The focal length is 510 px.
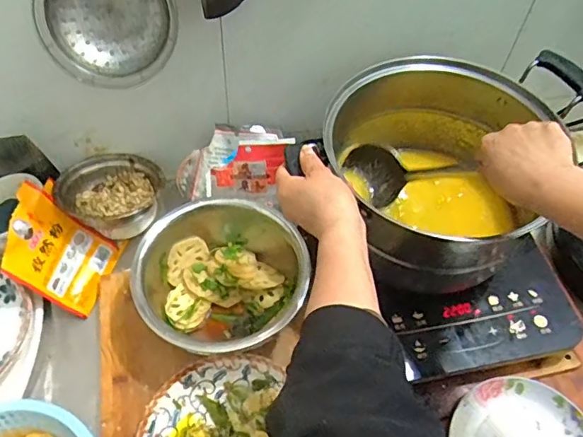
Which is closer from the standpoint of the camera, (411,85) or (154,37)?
(154,37)

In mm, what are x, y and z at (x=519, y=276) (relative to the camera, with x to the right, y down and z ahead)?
(302, 77, 681)

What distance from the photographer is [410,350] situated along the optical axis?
627 millimetres

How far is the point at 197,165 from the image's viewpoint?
729mm

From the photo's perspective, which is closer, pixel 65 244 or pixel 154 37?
pixel 154 37

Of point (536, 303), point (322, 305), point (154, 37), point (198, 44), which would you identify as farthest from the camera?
point (198, 44)

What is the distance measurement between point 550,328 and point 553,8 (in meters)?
0.571

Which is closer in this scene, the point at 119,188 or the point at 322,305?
the point at 322,305

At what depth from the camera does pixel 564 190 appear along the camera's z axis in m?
0.440

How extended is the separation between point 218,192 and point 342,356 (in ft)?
1.465

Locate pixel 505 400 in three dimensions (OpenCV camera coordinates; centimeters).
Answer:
(26.1, 22.2, 62.5)

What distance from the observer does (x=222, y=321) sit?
67.6cm

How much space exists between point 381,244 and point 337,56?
304 mm

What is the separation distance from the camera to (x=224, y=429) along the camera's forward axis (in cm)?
58.4

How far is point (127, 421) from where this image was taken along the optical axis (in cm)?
61.3

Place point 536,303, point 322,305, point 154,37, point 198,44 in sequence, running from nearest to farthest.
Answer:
point 322,305, point 154,37, point 536,303, point 198,44

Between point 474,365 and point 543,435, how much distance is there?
110 millimetres

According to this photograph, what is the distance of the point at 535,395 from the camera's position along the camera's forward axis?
625 millimetres

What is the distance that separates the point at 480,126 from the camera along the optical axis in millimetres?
732

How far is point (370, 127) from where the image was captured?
2.482ft

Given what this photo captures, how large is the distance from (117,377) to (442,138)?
56.2 cm

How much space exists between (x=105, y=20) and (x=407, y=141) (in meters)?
0.458

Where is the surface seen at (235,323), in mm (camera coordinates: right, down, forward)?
(-74, 138, 674)
